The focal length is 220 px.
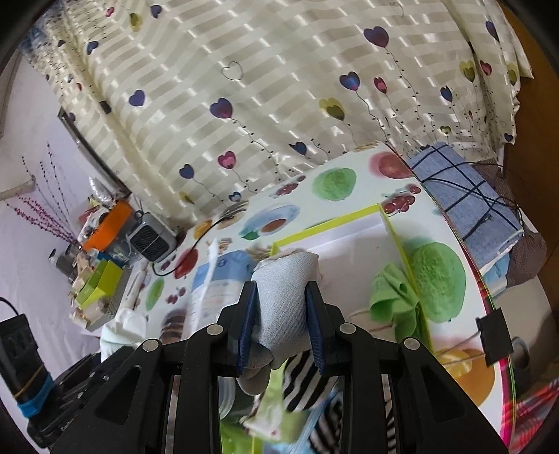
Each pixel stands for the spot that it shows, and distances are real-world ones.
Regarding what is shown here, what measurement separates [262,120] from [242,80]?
122 mm

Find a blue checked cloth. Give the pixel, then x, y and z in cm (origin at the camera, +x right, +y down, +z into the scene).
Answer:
(458,199), at (42.5, -8.2, 37.0)

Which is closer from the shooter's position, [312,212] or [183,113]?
[312,212]

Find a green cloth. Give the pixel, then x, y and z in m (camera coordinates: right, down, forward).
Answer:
(391, 297), at (0.082, 0.045, 0.135)

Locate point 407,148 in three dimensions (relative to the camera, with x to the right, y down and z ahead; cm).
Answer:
(37.2, -24.5, 50.1)

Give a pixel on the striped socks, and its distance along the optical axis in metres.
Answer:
[304,381], 0.113 metres

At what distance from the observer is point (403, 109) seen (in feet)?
1.421

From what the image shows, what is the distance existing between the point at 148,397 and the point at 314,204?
34.4 centimetres

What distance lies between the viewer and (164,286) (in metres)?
0.451

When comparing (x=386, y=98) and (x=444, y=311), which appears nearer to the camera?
(x=444, y=311)

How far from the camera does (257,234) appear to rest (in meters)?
0.388

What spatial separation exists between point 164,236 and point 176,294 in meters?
0.196

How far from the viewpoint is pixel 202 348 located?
0.066 metres

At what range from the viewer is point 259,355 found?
0.301ft

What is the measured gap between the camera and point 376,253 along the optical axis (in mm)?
230

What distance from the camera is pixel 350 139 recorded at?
20.18 inches

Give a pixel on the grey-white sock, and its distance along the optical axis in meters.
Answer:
(285, 300), 0.104 meters

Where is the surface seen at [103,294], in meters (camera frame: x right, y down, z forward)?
(-0.602, 0.208, 0.541)

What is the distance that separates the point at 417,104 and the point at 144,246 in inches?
33.49

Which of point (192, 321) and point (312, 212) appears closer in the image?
point (192, 321)

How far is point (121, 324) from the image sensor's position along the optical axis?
0.142 meters
